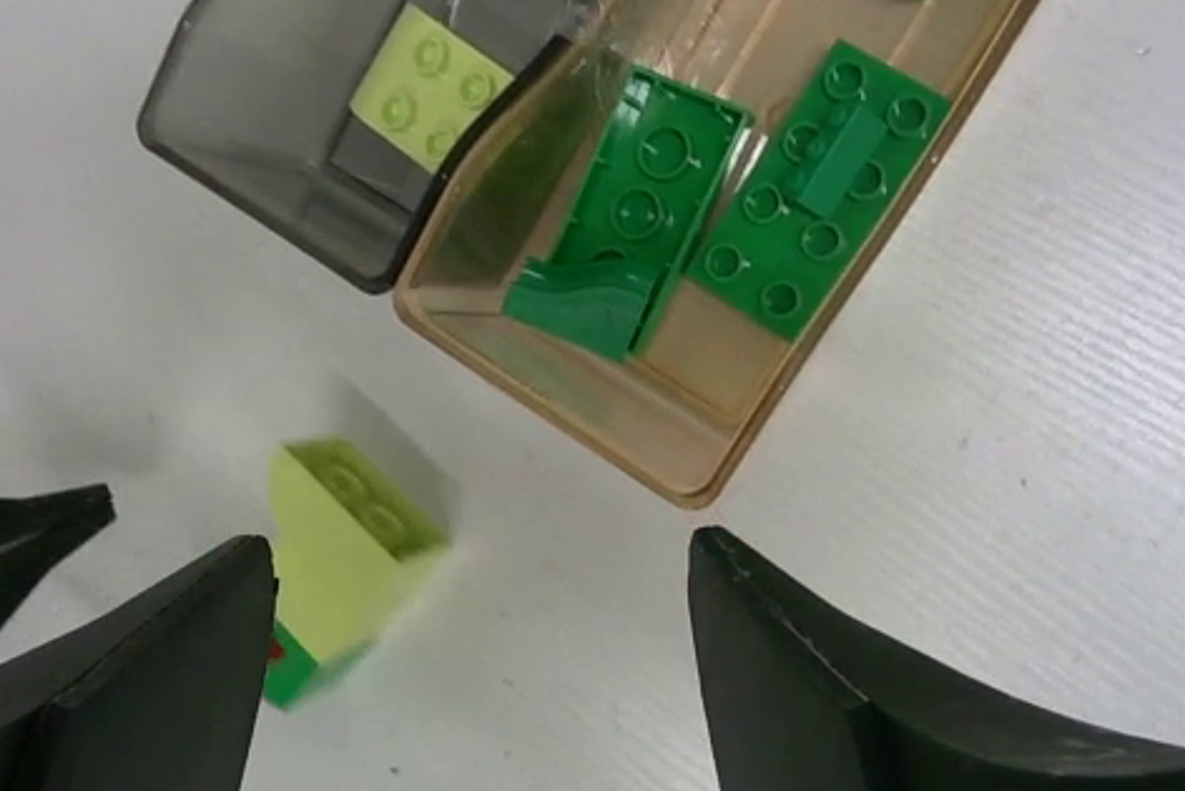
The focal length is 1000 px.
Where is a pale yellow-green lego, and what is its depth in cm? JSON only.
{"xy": [355, 548], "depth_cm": 26.0}
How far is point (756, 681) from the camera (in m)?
0.106
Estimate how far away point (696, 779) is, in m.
0.262
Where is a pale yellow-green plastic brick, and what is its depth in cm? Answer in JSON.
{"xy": [428, 84], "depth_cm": 25.2}
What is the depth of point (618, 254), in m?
0.248
